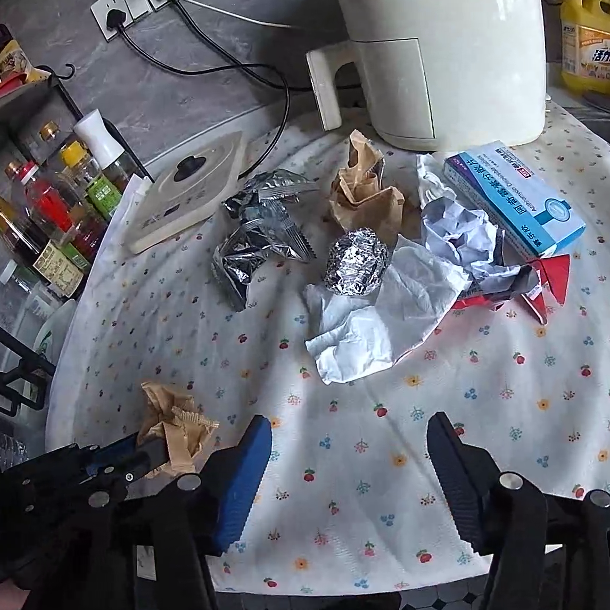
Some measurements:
In the camera image, which one lacks the other on its left side: the foil ball or the flat cooker? Answer: the flat cooker
To pan the camera from the flat cooker toward the foil ball, which way should it not turn, left or right? Answer: left
If the camera's view of one object were obstructed by the other after lining them up, which would be getting obstructed, the flat cooker or the foil ball? Answer: the flat cooker
